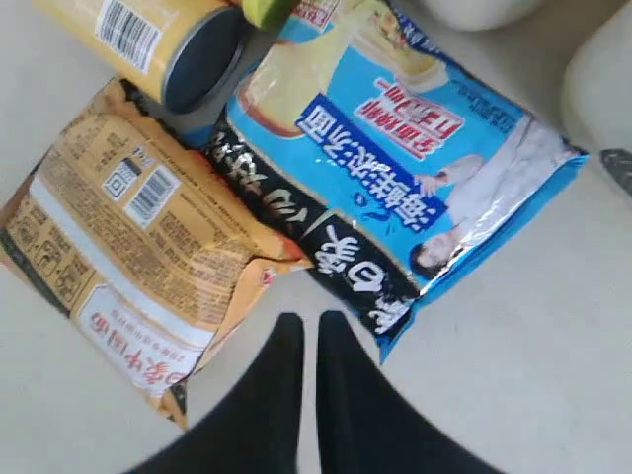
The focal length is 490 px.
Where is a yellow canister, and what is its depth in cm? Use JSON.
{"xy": [176, 48], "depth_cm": 24.2}
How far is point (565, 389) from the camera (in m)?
0.277
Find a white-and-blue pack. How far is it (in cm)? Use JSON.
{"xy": [360, 142], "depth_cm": 24.4}
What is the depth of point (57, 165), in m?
0.286
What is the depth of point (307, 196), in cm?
25.8
